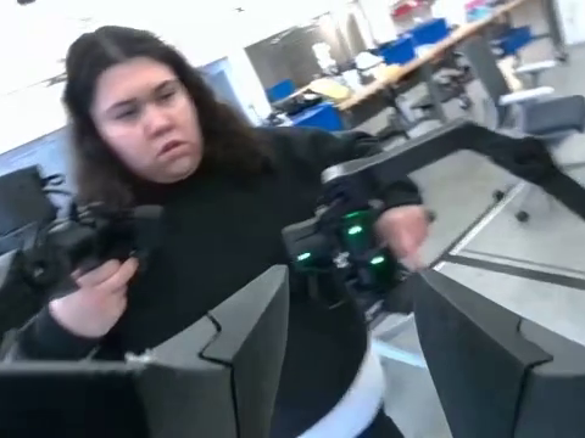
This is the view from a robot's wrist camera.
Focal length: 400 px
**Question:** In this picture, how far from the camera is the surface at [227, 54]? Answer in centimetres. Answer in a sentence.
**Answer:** In camera coordinates, the surface at [227, 54] has a depth of 427.0 cm.

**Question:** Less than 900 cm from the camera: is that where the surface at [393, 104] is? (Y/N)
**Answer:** Y

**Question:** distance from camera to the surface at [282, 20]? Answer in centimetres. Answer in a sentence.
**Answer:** The surface at [282, 20] is at a depth of 433.3 cm.

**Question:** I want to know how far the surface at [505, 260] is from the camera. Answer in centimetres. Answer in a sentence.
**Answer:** The z-distance from the camera to the surface at [505, 260] is 217.0 cm.

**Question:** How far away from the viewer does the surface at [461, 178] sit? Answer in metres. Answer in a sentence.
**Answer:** In camera coordinates, the surface at [461, 178] has a depth of 3.364 m.

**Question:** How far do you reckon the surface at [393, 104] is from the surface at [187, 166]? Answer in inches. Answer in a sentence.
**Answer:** The real-world distance between the surface at [393, 104] and the surface at [187, 166] is approximately 150.0 in.

